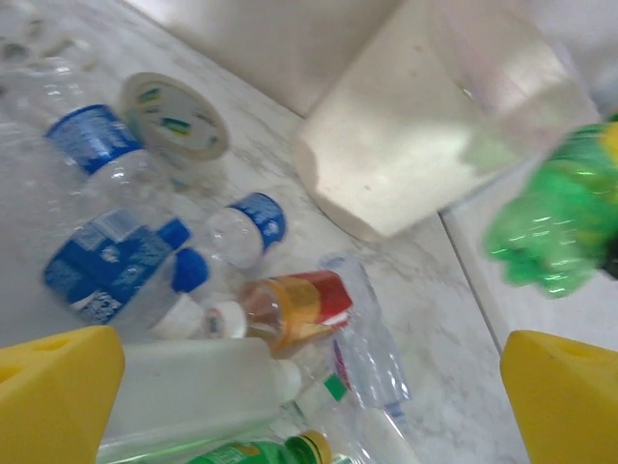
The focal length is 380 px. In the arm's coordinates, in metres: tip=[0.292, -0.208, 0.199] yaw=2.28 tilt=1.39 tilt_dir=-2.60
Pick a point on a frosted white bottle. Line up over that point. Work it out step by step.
Frosted white bottle: pixel (187, 391)
Going straight down, the gripper lands at: (108, 458)
Error right in the picture: about 0.027 m
Error up in the picture: about 0.036 m
Picture right, in the arm's axes = (cos(yaw), sin(yaw)) = (cos(2.28), sin(2.28)) = (-0.651, 0.759)
Picture up, in the arm's axes = (-sin(yaw), cos(yaw)) = (-0.759, -0.651)
Move = error right * picture right + error up * picture up = 0.027 * (-0.651, 0.759) + 0.036 * (-0.759, -0.651) = (-0.045, -0.003) m
Target = tip + move = (0.292, -0.208) + (-0.045, -0.003) = (0.247, -0.211) m
Distance to move = sqrt((-0.045)^2 + (-0.003)^2) = 0.045 m
Lined up before the move (within 0.02 m)? 0.045 >= 0.02, so no
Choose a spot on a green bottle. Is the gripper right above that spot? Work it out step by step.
Green bottle: pixel (550, 236)
Going straight down, the gripper lands at: (108, 458)
Error right in the picture: about 0.151 m
Error up in the picture: about 0.112 m
Picture right, in the arm's axes = (cos(yaw), sin(yaw)) = (cos(2.28), sin(2.28)) = (-0.651, 0.759)
Picture up, in the arm's axes = (-sin(yaw), cos(yaw)) = (-0.759, -0.651)
Move = error right * picture right + error up * picture up = 0.151 * (-0.651, 0.759) + 0.112 * (-0.759, -0.651) = (-0.183, 0.042) m
Target = tip + move = (0.292, -0.208) + (-0.183, 0.042) = (0.109, -0.166) m
Distance to move = sqrt((-0.183)^2 + 0.042^2) = 0.188 m
Lined up (within 0.02 m)? 0.188 >= 0.02, so no
